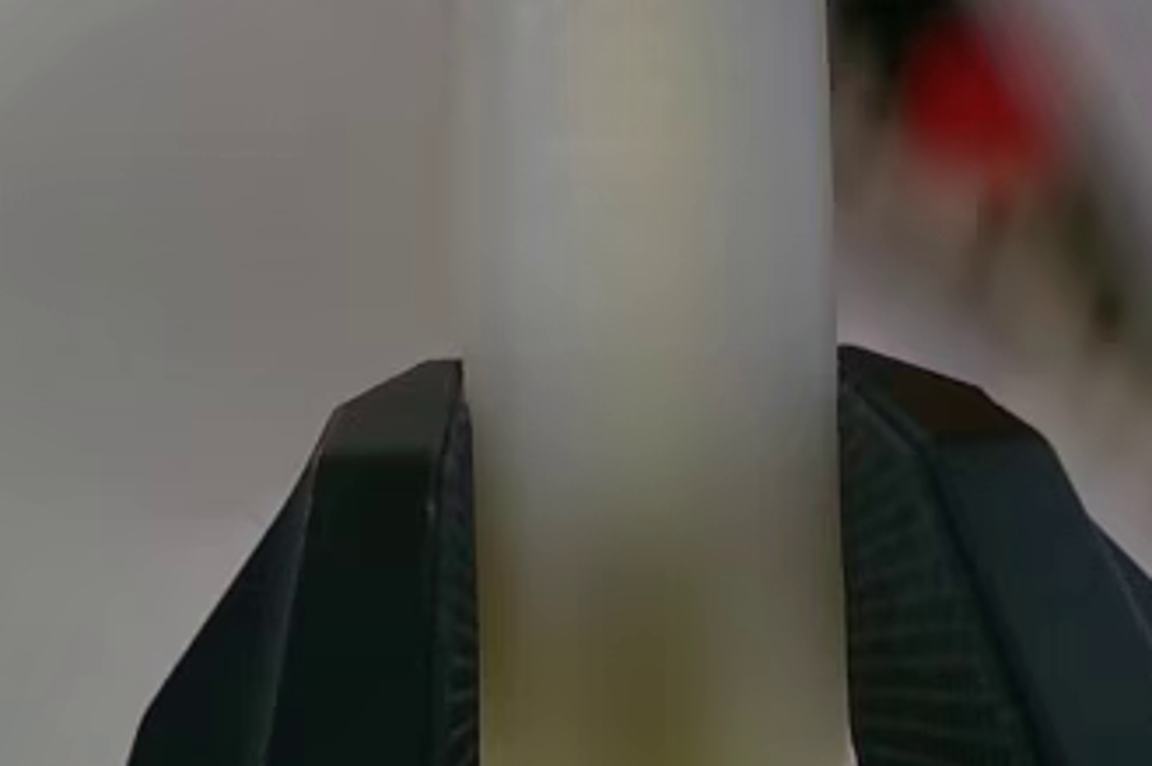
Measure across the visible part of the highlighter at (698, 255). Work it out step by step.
Real size ≈ 2.3 cm
Edge pixels: (466, 263), (830, 251)
Size in the image = √((830 − 466)² + (263 − 251)²) = 364 px
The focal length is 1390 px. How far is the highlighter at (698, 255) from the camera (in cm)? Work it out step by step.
Depth = focal length × real size ÷ size in the image = 1390 × 2.3 ÷ 364 = 8.8 cm
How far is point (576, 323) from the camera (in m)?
0.09
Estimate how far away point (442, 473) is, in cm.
7.5
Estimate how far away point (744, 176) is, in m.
0.09
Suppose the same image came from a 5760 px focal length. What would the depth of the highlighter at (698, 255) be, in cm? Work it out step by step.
Depth = focal length × real size ÷ size in the image = 5760 × 2.3 ÷ 364 = 36.4 cm
